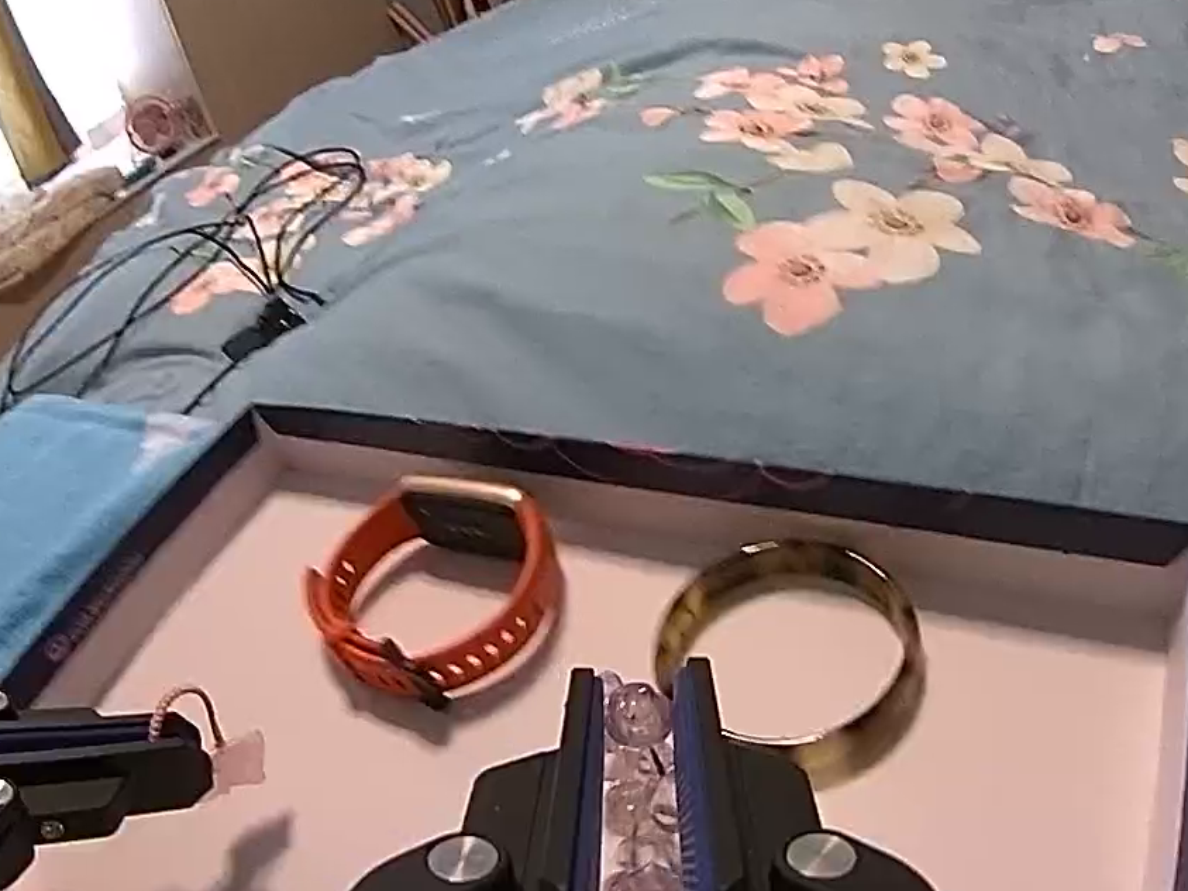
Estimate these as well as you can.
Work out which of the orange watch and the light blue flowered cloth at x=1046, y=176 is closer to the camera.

The orange watch

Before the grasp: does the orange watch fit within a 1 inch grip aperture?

No

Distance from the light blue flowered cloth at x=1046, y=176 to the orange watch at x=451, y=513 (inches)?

19 inches

